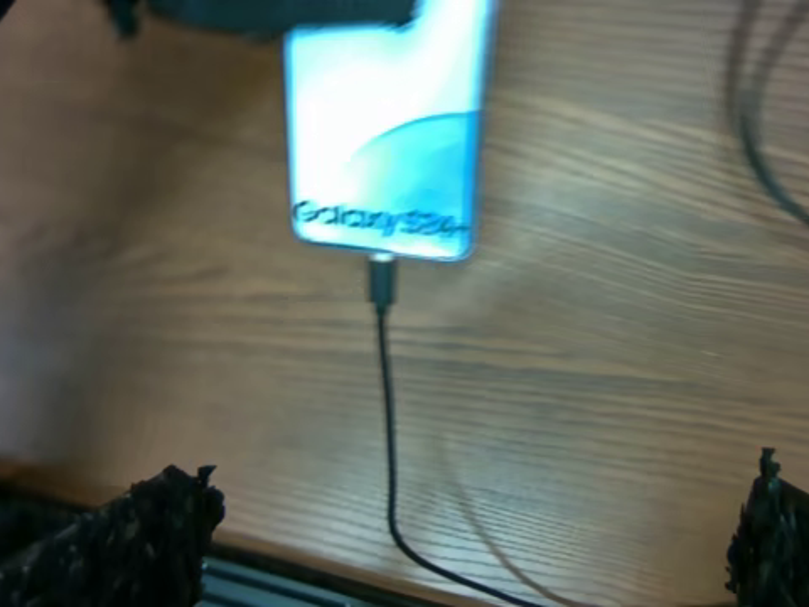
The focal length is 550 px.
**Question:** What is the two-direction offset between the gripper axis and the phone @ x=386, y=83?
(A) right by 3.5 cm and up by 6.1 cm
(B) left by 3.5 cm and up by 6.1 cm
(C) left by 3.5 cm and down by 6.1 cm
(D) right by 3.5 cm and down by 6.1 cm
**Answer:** (B)

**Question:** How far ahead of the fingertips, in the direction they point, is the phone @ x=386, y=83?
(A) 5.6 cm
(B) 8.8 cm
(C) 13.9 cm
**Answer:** (C)

